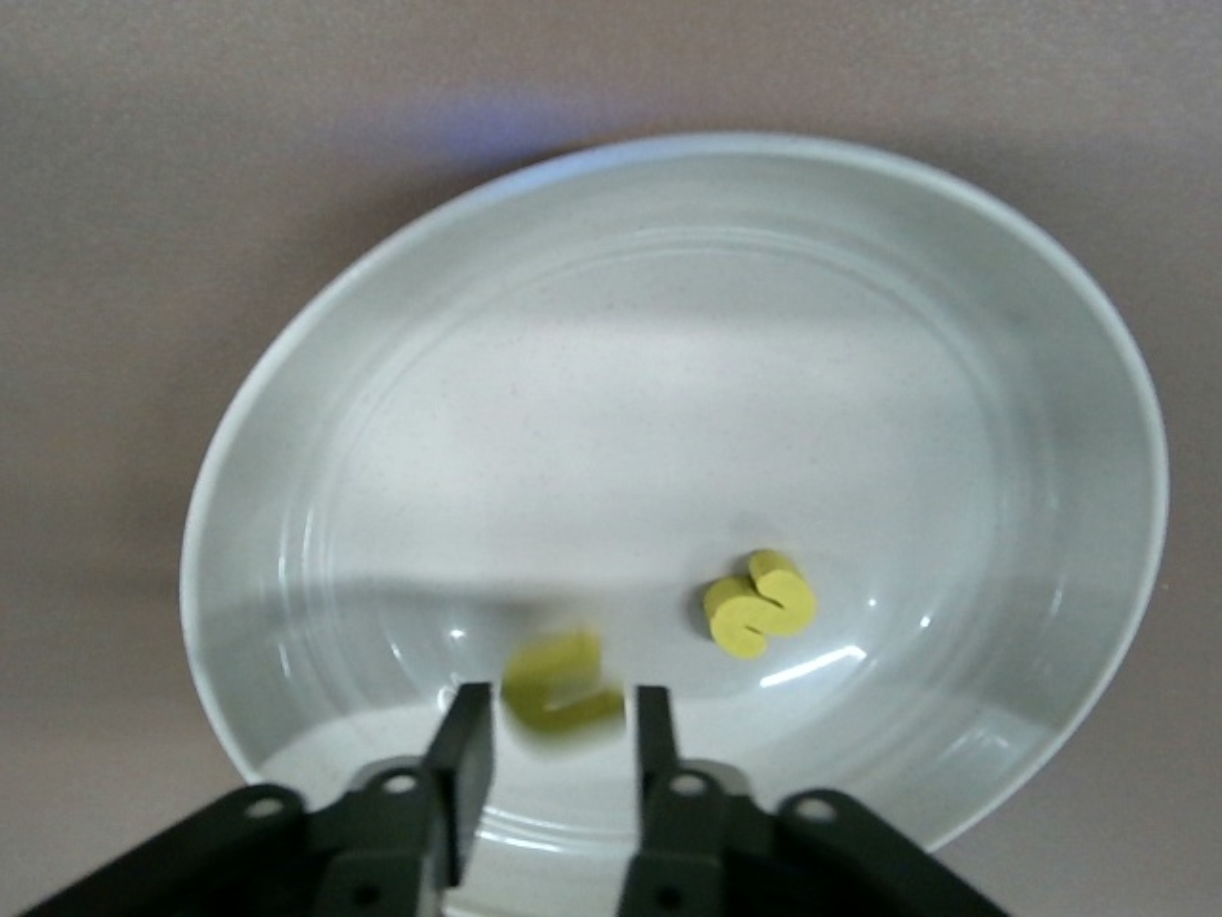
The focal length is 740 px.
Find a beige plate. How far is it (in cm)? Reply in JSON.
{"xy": [955, 344], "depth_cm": 14.8}
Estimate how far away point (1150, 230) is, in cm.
14.7
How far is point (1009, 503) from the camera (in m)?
0.166
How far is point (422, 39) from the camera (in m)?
0.121
